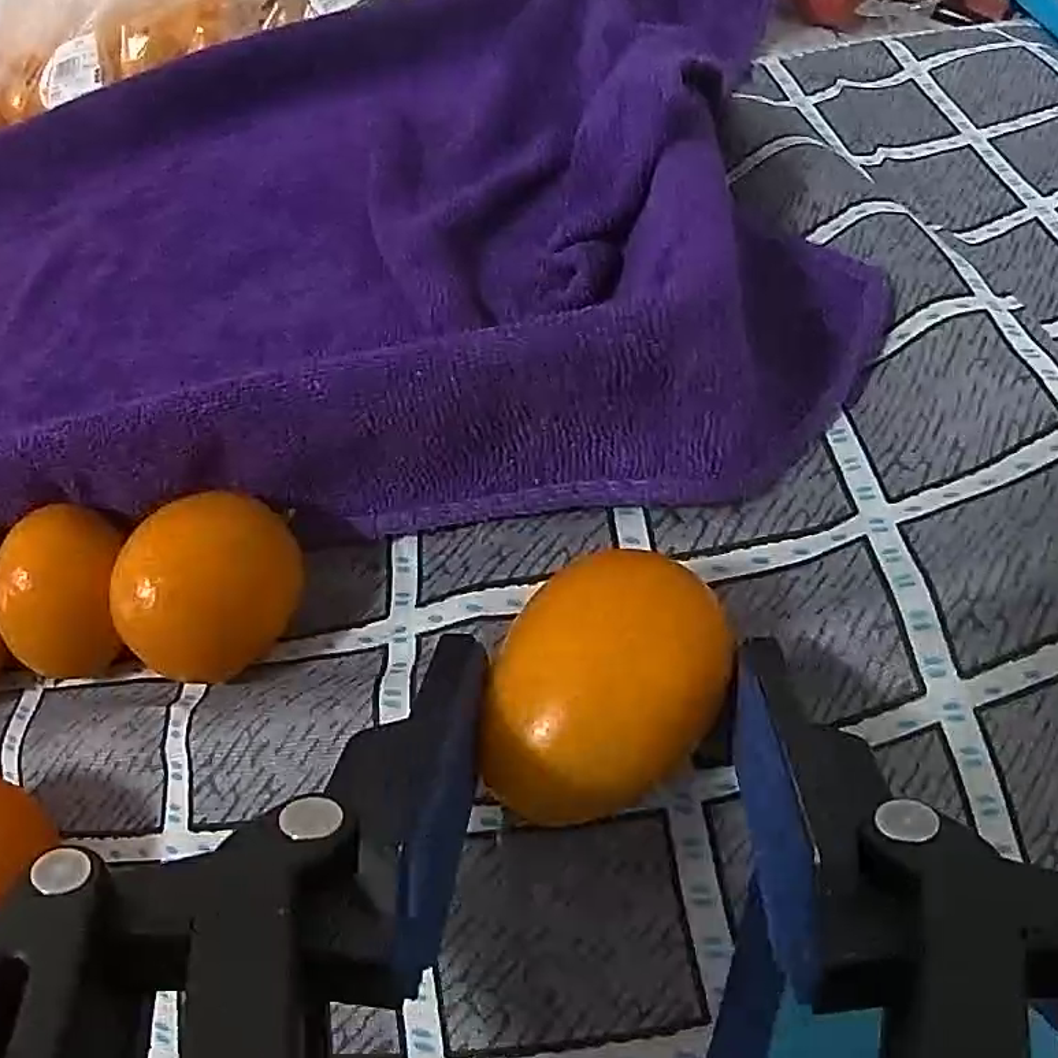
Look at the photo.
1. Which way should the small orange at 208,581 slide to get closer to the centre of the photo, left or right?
right
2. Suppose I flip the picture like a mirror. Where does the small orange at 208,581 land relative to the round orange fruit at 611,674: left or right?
right
